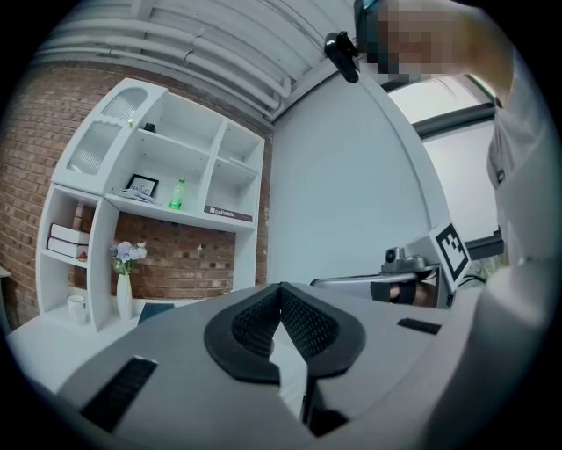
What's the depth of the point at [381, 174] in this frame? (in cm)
About 57.8 centimeters.

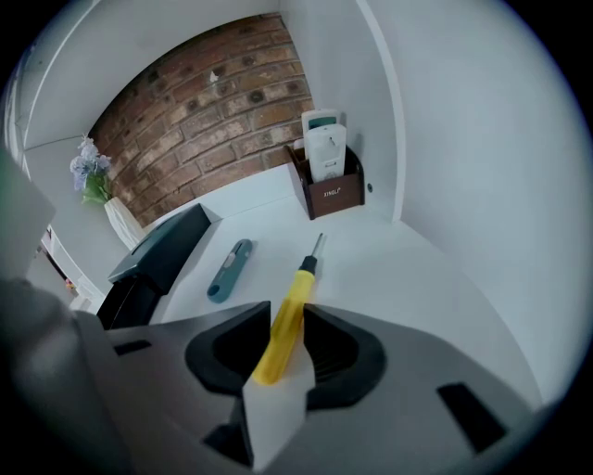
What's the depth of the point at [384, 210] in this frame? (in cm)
About 17.8 centimeters.

